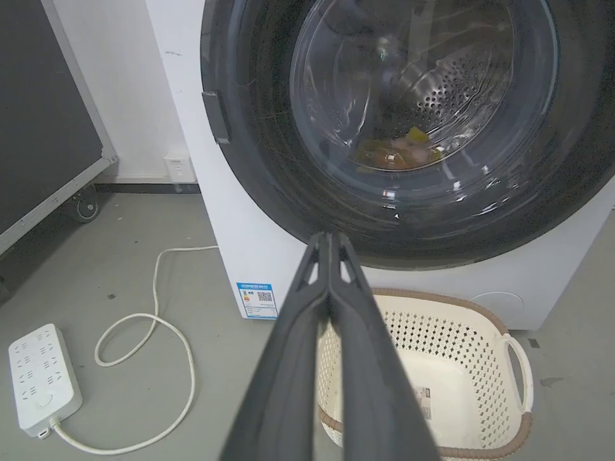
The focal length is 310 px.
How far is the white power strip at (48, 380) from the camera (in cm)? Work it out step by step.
Actual size: about 11.4 cm
Opposite edges: (14, 391), (73, 372)
Apparent size = sqrt((73 - 14)^2 + (391 - 372)^2) = 62 px
Distance = focal length * actual size / apparent size = 310 * 11.4 / 62 = 57.0 cm
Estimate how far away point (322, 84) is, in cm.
40.2
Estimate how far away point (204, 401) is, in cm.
56.5
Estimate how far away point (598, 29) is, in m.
0.29
